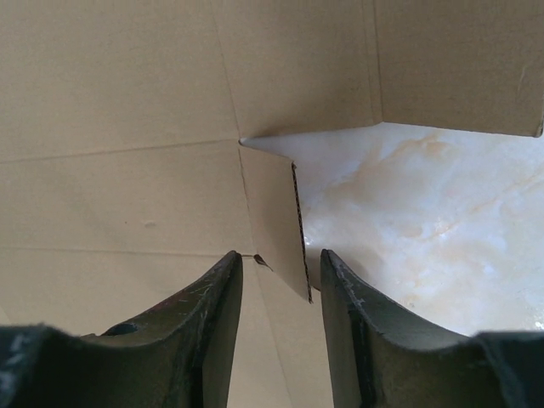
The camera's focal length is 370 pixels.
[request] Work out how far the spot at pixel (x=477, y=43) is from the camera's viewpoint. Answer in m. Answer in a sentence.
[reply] Looking through the camera, the spot at pixel (x=477, y=43) is about 0.094 m away.
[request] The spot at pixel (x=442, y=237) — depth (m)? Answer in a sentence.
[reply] The spot at pixel (x=442, y=237) sits 0.153 m from the camera.
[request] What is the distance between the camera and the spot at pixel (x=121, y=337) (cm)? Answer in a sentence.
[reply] The z-distance from the camera to the spot at pixel (x=121, y=337) is 6.6 cm.
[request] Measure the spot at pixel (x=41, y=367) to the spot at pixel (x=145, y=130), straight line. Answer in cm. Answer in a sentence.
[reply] The real-world distance between the spot at pixel (x=41, y=367) and the spot at pixel (x=145, y=130) is approximately 16.9 cm.
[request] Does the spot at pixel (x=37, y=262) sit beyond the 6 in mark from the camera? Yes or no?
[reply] yes
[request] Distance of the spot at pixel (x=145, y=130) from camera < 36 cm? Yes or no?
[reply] yes
